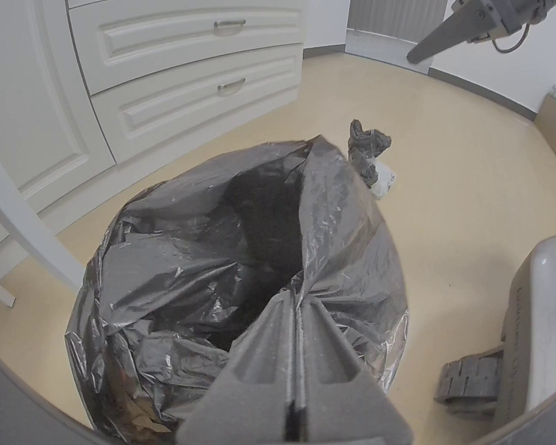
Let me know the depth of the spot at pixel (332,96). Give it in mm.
989 millimeters
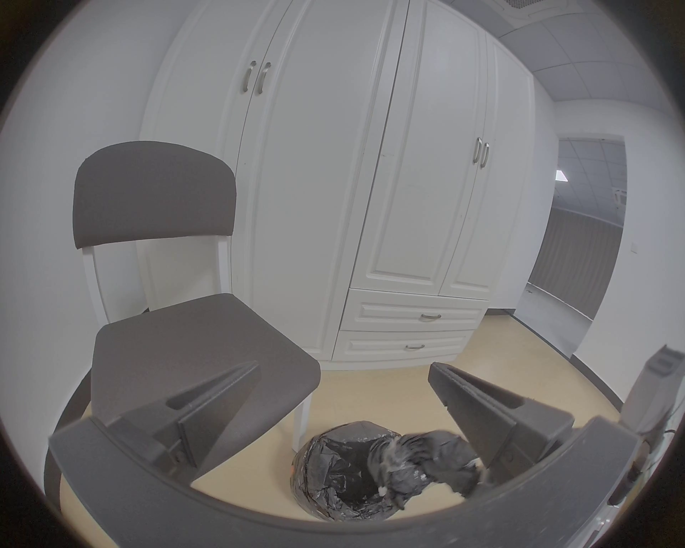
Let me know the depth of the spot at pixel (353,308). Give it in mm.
675 millimeters
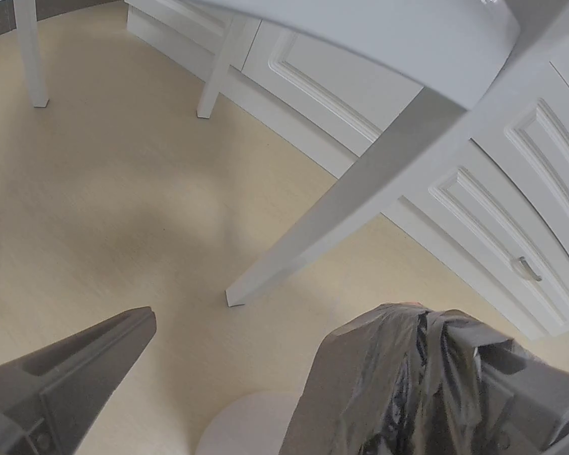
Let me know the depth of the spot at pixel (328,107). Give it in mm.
459 millimeters
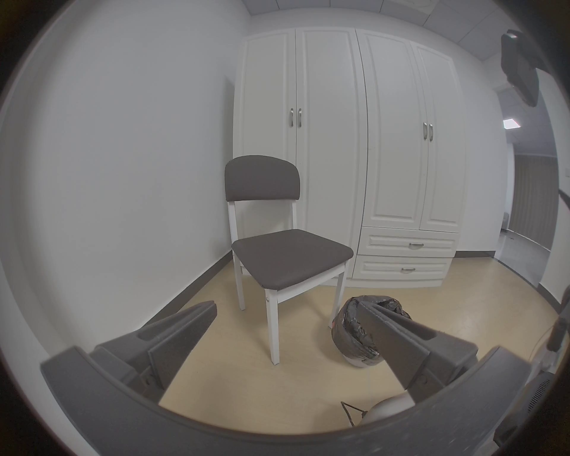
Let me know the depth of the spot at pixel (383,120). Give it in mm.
653 millimeters
